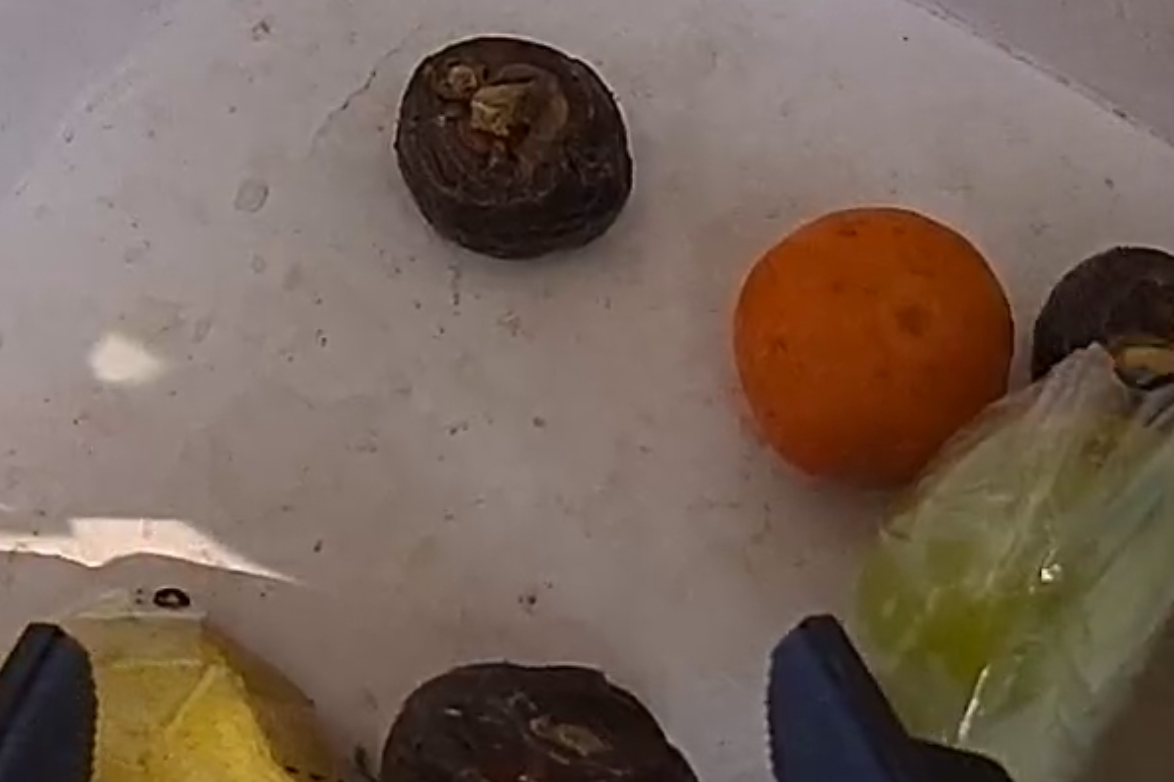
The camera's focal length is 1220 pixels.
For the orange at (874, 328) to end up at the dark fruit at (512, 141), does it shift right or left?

left

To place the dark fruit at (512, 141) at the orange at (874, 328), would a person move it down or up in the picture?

down

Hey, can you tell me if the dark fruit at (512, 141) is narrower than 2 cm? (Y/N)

N

